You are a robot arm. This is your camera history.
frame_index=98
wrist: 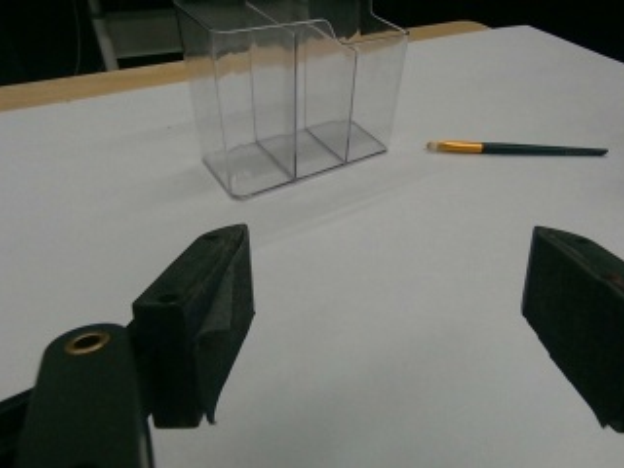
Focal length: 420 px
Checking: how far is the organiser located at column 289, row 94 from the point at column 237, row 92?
~3.1 cm
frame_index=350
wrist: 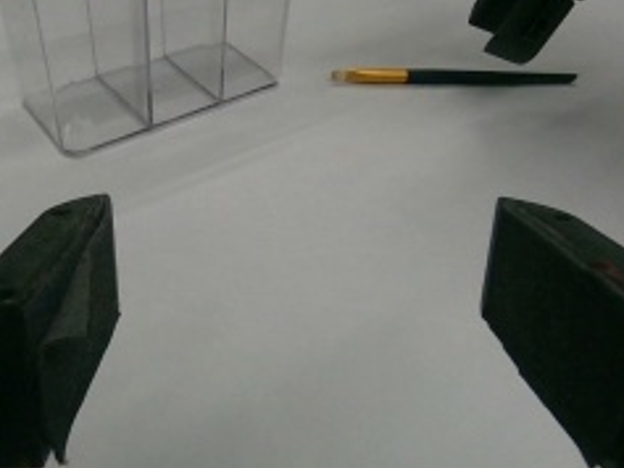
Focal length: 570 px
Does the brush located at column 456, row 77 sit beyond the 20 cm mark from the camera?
Yes
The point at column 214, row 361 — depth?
~18.8 cm
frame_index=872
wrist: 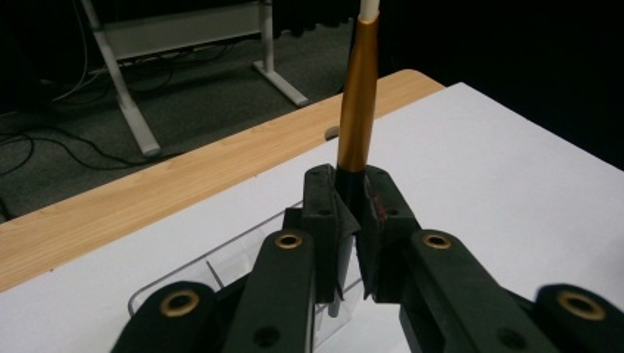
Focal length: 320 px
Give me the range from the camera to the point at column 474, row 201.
~35.6 cm
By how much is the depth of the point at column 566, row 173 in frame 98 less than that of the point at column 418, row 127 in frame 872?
13.0 cm
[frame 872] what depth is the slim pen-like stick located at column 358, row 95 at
~8.2 cm
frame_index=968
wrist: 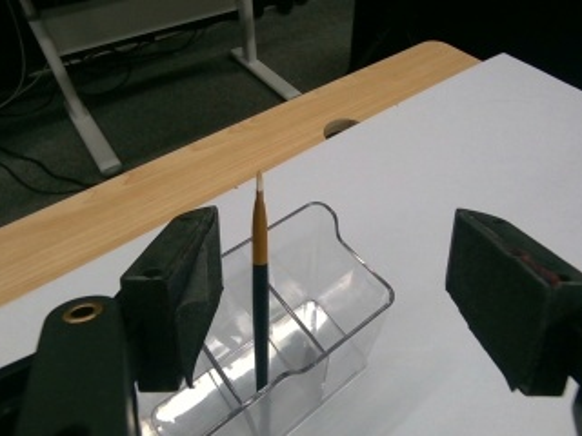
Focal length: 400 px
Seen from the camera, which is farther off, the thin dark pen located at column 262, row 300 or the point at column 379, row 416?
The point at column 379, row 416
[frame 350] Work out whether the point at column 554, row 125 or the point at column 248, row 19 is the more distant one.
The point at column 554, row 125
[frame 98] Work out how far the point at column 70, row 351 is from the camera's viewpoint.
~6.7 cm
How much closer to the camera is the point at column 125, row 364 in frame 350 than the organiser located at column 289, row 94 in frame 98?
5.7 cm
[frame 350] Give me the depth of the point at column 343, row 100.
~31.4 cm
